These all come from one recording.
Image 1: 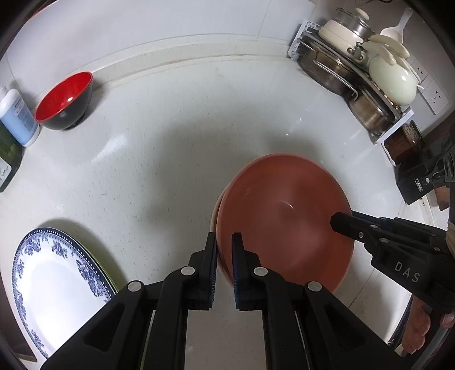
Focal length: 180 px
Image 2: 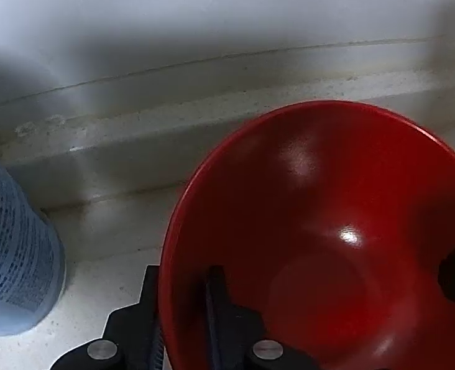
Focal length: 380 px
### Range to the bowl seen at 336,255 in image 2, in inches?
6.0 in

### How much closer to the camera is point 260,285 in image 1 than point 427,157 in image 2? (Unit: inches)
2.1 in

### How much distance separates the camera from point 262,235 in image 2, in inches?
5.8 in

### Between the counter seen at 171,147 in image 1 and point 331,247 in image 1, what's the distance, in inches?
8.5 in

